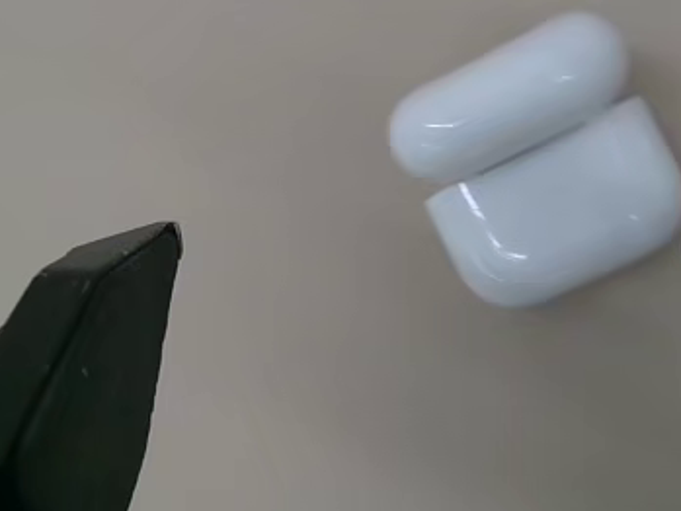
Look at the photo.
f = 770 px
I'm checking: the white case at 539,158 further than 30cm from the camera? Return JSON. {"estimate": false}
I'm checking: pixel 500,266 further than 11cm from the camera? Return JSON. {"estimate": true}
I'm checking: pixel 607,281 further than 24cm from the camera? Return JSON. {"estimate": false}
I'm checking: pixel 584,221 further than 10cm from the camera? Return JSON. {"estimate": true}
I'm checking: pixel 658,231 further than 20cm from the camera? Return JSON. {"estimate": false}
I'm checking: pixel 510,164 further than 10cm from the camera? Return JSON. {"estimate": true}
